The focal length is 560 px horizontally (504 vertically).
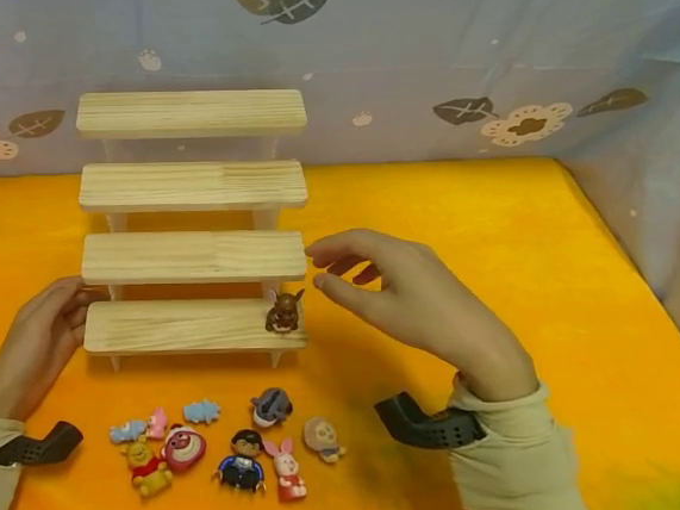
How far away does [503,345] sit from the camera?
39.3 centimetres

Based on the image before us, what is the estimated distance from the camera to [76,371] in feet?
1.59

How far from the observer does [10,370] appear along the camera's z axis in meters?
0.41

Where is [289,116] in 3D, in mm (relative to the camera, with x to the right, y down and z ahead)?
(-43, -134, 490)

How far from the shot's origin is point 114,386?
19.09 inches

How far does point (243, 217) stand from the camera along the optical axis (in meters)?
0.66

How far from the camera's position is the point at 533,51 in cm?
59.1

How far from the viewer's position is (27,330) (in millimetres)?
424

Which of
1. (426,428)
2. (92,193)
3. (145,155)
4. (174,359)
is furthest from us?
(145,155)

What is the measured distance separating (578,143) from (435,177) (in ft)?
0.55

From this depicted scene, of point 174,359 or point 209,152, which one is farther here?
point 209,152

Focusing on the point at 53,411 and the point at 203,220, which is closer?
the point at 53,411

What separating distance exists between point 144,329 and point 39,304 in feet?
0.31

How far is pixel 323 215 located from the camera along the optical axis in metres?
0.68

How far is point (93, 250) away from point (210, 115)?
0.17 meters

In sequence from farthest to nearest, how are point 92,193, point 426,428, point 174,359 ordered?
point 174,359 → point 92,193 → point 426,428

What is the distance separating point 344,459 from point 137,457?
178mm

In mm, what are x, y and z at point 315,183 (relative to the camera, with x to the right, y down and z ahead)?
(-30, -96, 695)

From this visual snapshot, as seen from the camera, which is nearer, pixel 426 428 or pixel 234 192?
pixel 426 428

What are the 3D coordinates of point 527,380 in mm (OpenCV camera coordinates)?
(112, 87, 391)

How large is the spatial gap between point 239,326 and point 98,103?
0.25 m

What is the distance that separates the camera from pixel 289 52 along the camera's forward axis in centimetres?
52.3

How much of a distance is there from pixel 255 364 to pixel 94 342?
0.16 metres
